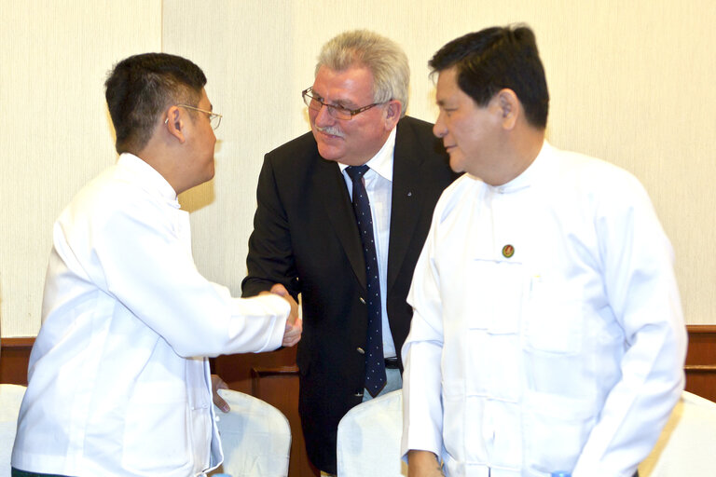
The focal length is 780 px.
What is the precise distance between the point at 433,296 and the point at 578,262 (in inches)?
17.6

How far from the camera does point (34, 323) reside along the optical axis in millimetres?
3348

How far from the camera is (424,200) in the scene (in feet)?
9.45

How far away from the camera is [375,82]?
2.90m

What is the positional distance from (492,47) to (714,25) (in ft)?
7.96

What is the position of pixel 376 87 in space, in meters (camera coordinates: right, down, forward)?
(0.07, -0.56, 2.89)

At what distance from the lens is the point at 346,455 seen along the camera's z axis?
259 cm

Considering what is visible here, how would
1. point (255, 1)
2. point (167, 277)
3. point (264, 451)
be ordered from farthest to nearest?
point (255, 1) > point (264, 451) > point (167, 277)

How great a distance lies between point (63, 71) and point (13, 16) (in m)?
0.29

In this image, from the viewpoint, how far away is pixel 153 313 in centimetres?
203

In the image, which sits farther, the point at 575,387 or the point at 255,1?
the point at 255,1

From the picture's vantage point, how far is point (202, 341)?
6.82 feet

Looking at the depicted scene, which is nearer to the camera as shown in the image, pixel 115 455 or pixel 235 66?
pixel 115 455

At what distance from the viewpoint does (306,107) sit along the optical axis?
12.0 ft

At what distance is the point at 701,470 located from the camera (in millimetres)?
2398

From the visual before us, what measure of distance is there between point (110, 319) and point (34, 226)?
4.71 ft

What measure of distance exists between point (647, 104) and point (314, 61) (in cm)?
163

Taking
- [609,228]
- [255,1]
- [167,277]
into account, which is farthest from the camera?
[255,1]

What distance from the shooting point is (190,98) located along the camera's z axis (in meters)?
2.34

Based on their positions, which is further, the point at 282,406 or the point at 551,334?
the point at 282,406

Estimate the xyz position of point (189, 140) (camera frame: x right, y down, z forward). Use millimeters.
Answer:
(-501, -293, 2314)

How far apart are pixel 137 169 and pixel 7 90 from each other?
1.37 meters

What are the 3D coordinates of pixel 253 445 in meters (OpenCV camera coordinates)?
(-0.37, 0.74, 2.78)
